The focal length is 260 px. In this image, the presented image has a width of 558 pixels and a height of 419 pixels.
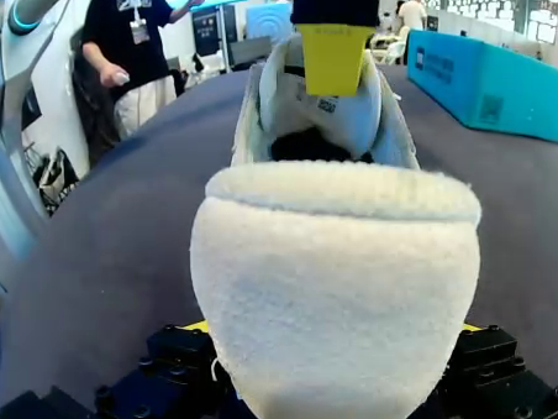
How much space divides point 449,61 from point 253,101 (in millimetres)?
406

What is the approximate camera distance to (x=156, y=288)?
172mm

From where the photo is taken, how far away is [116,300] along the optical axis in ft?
0.547

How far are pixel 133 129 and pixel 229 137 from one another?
1071 mm

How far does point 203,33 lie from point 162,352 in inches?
202.92

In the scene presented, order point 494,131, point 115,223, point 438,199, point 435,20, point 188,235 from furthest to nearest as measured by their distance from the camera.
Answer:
point 435,20 → point 494,131 → point 115,223 → point 188,235 → point 438,199

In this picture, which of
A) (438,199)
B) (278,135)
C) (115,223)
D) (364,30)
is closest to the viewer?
(438,199)

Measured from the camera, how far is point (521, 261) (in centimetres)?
12.7

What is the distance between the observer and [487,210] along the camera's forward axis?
6.81 inches

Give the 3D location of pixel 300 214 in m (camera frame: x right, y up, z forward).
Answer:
(0.005, -0.001, 0.054)

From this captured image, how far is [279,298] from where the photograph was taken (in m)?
0.053

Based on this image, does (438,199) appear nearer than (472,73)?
Yes

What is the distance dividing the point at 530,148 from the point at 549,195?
5.28 inches

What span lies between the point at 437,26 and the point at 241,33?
4439 millimetres

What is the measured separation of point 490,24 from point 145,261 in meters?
7.068

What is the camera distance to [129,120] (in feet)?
3.591

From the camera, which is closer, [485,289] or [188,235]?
[485,289]

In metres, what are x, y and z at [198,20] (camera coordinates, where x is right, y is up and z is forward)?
(-1.673, 3.369, 3.657)

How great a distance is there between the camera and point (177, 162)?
12.82 inches

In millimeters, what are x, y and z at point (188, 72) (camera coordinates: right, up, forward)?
(-1490, 2066, 3442)

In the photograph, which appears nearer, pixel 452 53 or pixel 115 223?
pixel 115 223

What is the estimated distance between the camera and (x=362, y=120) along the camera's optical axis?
105 mm

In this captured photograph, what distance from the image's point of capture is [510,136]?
27.5 cm
